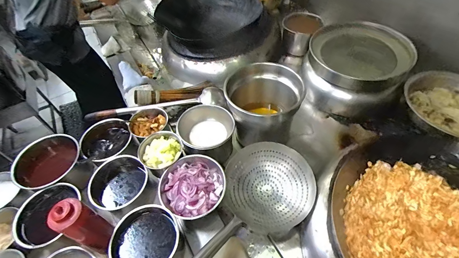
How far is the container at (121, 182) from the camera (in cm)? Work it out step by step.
Edges: (88, 182), (147, 182)
True span ≈ 16.6 cm
Span in pixels = 147 − 88 = 59 px
Focal length ≈ 250 px
Depth = focal length × true span ÷ span in pixels = 250 × 16.6 ÷ 59 = 70.3 cm
